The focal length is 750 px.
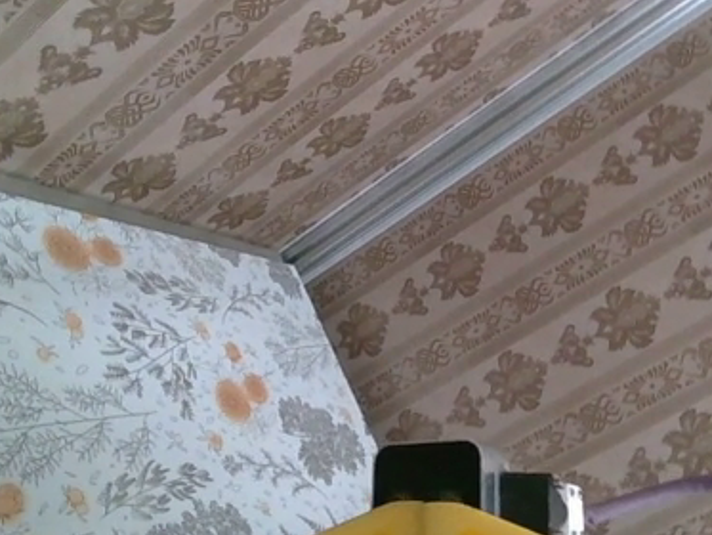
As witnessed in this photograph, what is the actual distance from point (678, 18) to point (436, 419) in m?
0.500

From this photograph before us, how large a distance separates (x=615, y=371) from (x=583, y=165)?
22.2 cm

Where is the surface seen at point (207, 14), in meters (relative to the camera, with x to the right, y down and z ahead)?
(-0.106, -0.181, 0.539)

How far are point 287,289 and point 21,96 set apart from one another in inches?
14.48

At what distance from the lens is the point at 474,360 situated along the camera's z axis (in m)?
0.815

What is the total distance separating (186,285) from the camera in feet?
2.219

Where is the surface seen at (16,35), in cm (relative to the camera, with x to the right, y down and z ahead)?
(-21.7, -14.8, 48.8)

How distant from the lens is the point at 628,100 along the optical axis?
30.39 inches

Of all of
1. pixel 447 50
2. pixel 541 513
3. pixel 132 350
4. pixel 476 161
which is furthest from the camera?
pixel 476 161

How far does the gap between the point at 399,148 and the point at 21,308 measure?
446mm

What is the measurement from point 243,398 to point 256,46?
29.4 centimetres

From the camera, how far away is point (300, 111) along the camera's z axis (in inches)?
27.15

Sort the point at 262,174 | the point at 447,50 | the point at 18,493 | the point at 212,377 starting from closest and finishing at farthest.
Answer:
the point at 18,493 → the point at 212,377 → the point at 447,50 → the point at 262,174

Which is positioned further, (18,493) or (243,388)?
(243,388)

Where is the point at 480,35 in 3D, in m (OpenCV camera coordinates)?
(0.118, -0.219, 0.695)

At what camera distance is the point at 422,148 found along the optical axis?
2.766ft

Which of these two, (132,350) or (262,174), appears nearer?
(132,350)

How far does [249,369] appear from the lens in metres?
0.685

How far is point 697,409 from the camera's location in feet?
2.291

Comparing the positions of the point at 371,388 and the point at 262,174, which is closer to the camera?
the point at 262,174

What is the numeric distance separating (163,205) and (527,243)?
0.382m

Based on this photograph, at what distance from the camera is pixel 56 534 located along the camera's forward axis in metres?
0.433

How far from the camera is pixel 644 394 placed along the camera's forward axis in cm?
72.4
